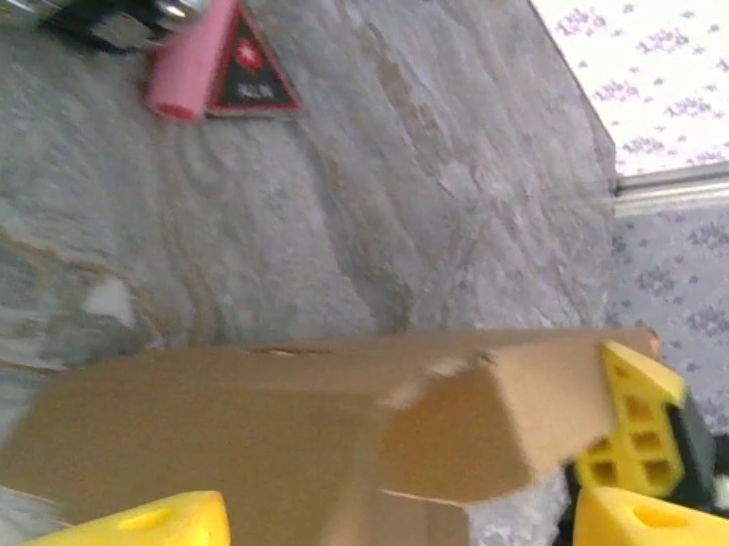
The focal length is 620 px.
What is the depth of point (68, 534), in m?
0.075
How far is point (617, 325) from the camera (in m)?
0.828
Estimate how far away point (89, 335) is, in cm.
23.8
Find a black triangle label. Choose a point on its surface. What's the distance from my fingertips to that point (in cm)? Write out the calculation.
Where the fingertips would meet: pixel (398, 524), depth ≈ 9.3 cm
Black triangle label: pixel (253, 86), depth ≈ 30.1 cm
Ahead = object depth − fingertip depth = 30.1 − 9.3 = 20.8 cm
Right of the fingertips ≈ -6.8 cm
Down from the fingertips ≈ -13.5 cm
Straight-line distance = √(ahead² + right² + down²) = √(20.8² + (-6.8)² + (-13.5)²) = 25.7 cm
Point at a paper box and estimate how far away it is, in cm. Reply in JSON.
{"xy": [344, 448], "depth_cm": 13.0}
